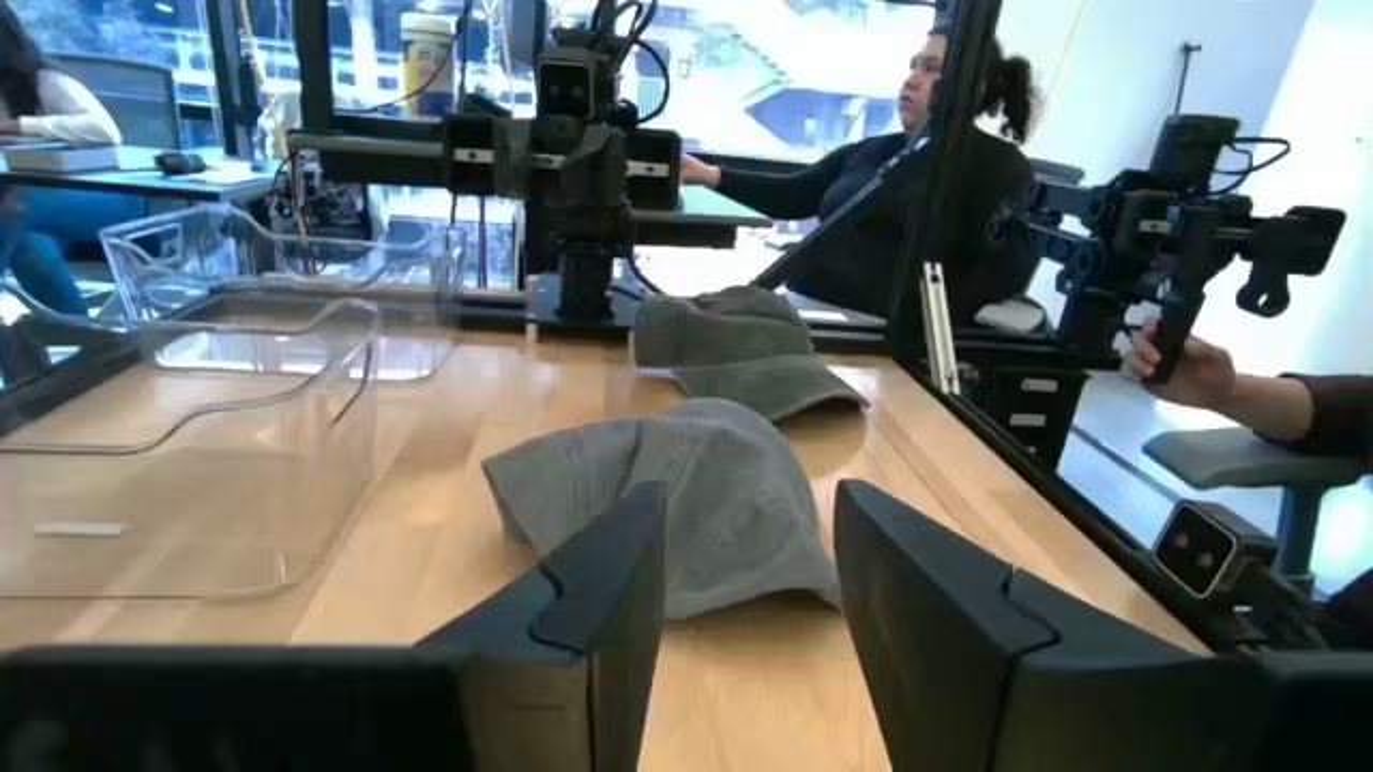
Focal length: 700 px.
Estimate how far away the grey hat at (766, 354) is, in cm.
66.1
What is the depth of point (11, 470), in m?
0.414
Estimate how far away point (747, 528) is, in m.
0.364
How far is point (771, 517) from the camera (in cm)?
36.5
